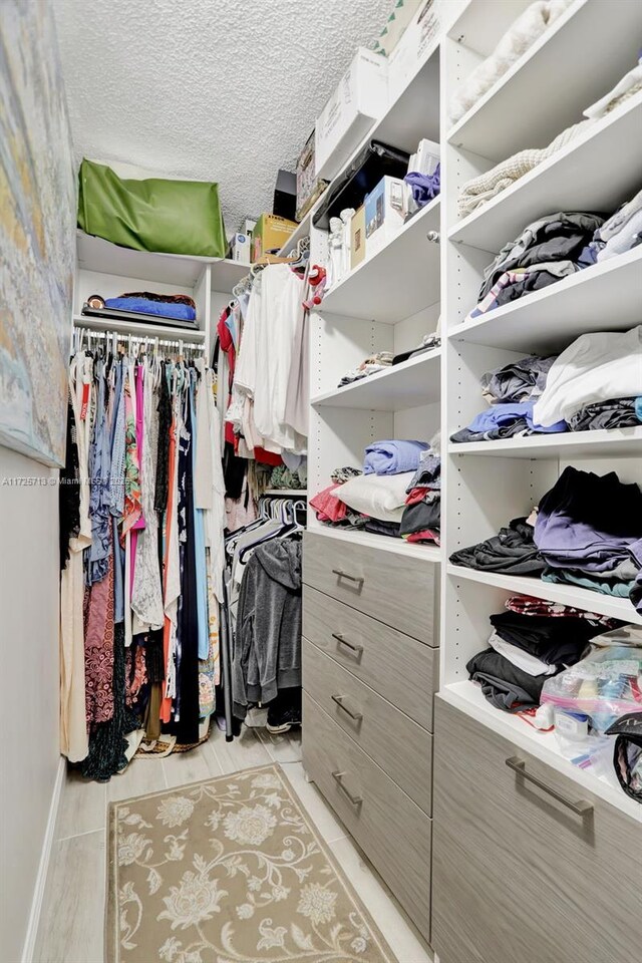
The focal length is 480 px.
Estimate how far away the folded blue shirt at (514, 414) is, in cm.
100.2
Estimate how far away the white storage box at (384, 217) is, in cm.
138.9
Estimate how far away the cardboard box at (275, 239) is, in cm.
224.4
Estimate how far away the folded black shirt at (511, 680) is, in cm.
102.1
